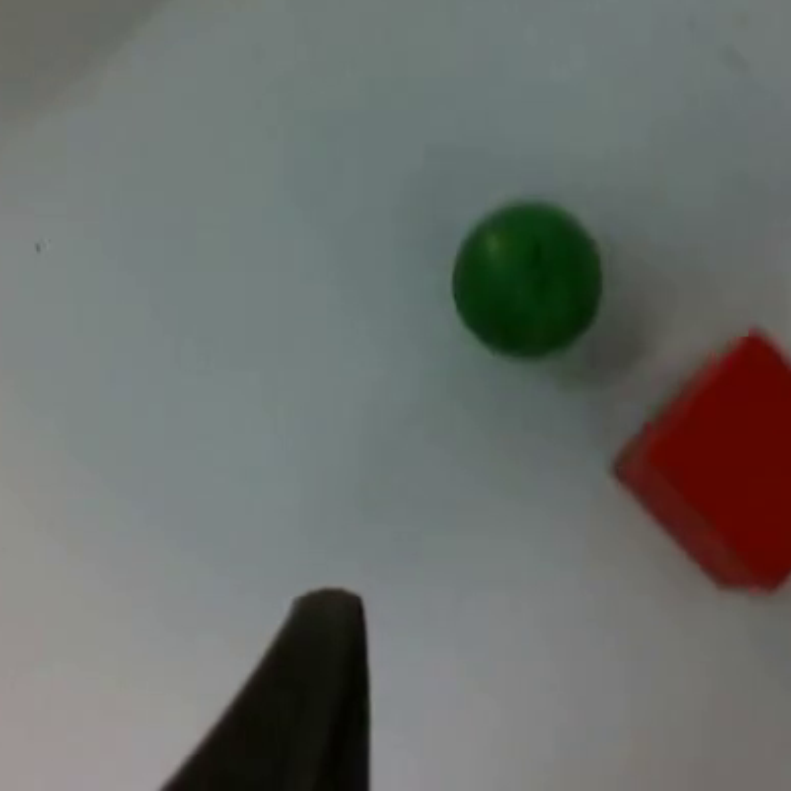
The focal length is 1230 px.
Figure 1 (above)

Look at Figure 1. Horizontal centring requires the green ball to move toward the left.
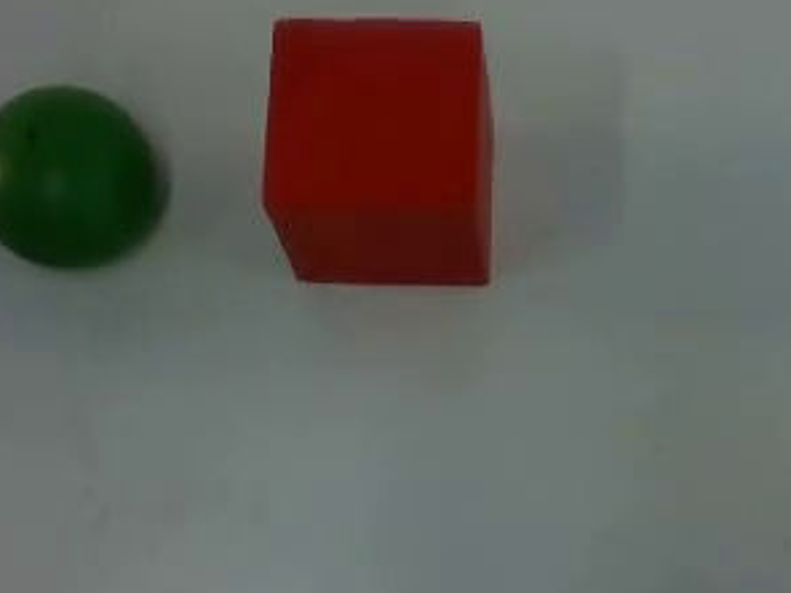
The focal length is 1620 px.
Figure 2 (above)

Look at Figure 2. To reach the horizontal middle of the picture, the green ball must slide right.
